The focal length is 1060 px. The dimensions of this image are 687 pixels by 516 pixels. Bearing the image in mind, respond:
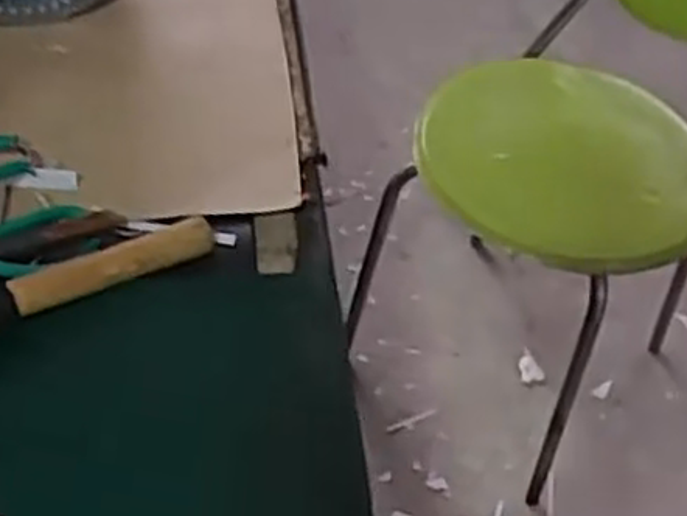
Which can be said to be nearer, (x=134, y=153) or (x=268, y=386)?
(x=268, y=386)

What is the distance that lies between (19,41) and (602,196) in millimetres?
676

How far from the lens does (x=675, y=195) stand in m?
1.24

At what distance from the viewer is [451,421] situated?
152.4 centimetres

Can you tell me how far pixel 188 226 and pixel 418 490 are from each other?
875 mm

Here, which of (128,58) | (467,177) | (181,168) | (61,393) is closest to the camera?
(61,393)

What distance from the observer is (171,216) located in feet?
2.31

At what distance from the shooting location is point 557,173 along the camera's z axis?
48.58 inches

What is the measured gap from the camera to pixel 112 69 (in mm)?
821

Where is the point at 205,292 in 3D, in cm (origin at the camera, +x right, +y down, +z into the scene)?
(-8.4, 2.1, 64.4)

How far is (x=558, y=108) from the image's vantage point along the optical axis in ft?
4.32

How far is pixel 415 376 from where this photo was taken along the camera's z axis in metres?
1.58

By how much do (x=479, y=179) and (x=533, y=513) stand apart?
1.647ft

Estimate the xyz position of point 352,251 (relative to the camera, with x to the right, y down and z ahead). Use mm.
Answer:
(14, -12, 1776)

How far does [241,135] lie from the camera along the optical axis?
76.4 centimetres

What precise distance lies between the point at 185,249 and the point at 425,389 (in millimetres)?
948

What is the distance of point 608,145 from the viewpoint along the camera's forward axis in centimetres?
127.8

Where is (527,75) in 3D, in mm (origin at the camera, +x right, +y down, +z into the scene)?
(229, -227, 1341)

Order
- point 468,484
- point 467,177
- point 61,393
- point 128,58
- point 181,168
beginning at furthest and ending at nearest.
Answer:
point 468,484
point 467,177
point 128,58
point 181,168
point 61,393

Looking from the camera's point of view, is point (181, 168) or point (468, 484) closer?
point (181, 168)

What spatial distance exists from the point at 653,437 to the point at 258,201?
992 mm

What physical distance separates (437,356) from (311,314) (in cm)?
98.2

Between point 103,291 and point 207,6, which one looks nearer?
point 103,291
